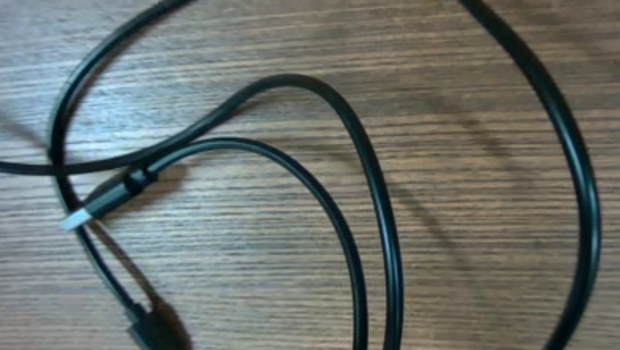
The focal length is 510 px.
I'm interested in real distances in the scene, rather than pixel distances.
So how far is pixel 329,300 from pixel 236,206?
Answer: 4.1cm
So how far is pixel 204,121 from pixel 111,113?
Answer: 3.4cm
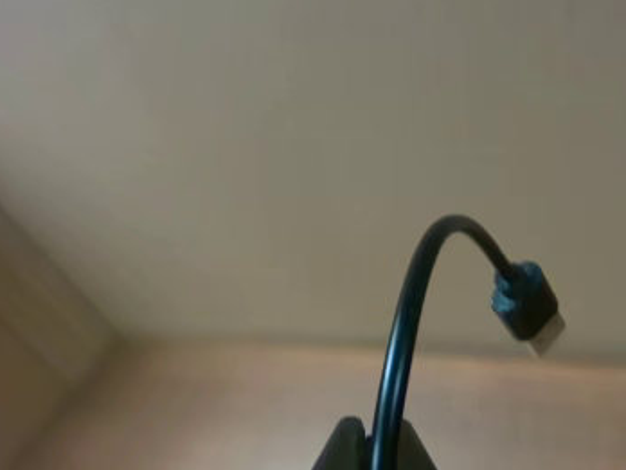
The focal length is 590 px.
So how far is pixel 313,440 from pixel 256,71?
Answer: 40.5cm
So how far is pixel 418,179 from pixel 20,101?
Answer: 46.9cm
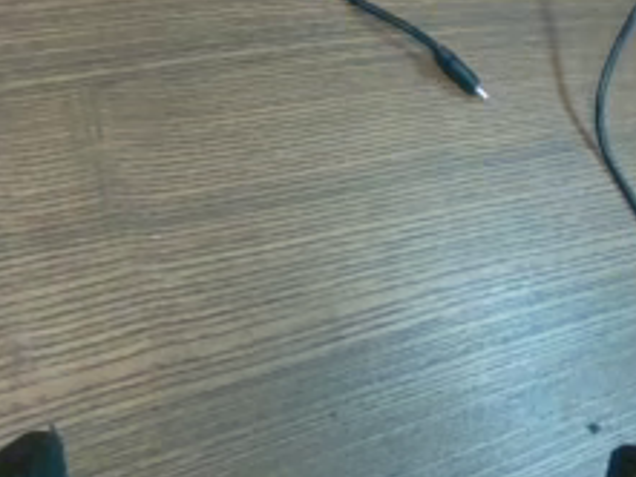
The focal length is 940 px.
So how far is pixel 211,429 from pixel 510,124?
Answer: 17.8cm
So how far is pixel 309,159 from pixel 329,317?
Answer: 5.6cm
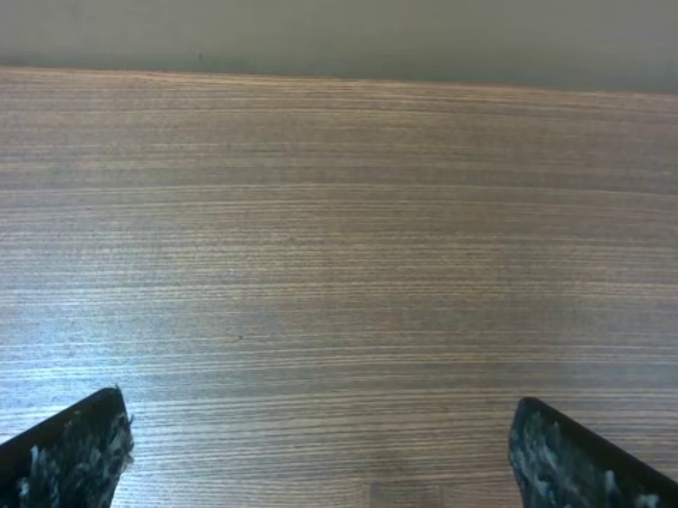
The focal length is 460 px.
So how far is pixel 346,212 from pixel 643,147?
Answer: 23.2cm
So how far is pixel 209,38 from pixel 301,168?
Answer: 12.7cm
